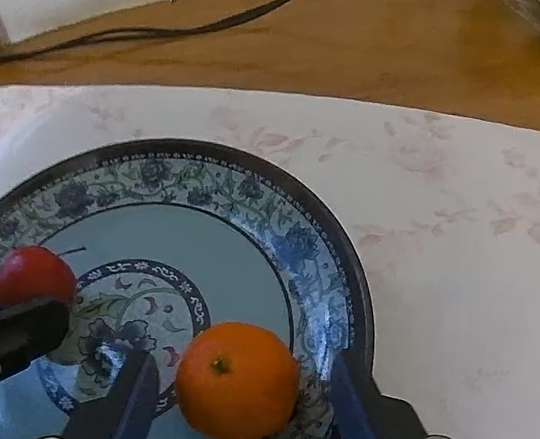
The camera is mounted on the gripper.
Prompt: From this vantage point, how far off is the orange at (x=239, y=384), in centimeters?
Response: approximately 11.5 centimetres

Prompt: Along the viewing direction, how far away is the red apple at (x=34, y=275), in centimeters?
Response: approximately 14.3 centimetres

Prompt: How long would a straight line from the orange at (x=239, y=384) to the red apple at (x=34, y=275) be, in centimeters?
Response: approximately 8.2 centimetres

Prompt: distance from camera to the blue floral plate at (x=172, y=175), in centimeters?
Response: approximately 19.6 centimetres

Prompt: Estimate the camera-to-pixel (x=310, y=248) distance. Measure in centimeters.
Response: approximately 16.6 centimetres

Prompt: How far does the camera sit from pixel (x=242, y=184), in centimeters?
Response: approximately 18.7 centimetres

